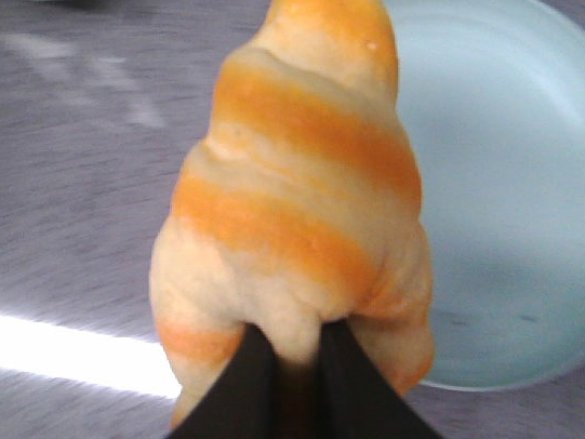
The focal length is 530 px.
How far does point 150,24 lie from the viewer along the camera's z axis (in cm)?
28.6

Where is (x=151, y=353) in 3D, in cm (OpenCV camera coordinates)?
(-7.1, 6.7, 27.1)

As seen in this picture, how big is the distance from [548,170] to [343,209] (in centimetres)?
21.6

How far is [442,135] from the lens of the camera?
0.284 m

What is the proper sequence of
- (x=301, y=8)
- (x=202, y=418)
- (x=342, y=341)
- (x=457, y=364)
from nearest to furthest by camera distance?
1. (x=202, y=418)
2. (x=342, y=341)
3. (x=301, y=8)
4. (x=457, y=364)

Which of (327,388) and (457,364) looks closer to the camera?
(327,388)

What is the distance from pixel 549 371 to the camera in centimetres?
25.3

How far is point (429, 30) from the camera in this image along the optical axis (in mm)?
283

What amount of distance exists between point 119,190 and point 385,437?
23.5cm

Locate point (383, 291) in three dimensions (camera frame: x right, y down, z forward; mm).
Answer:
(20, 16, 116)

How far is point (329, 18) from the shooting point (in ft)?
0.400

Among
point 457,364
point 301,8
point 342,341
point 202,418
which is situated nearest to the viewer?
point 202,418

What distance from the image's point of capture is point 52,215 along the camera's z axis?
274 millimetres

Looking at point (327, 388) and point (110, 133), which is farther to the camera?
point (110, 133)

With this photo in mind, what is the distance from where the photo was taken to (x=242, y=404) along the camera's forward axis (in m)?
0.079

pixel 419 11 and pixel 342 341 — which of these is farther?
pixel 419 11

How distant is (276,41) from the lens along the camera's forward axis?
0.123 m

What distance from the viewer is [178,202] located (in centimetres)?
11.7

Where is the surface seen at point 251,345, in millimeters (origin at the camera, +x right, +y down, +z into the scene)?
(-8, 23, 98)

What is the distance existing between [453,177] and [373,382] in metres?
0.216

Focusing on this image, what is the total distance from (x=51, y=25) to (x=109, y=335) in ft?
0.542

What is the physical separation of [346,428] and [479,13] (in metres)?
0.261

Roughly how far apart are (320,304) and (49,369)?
214mm
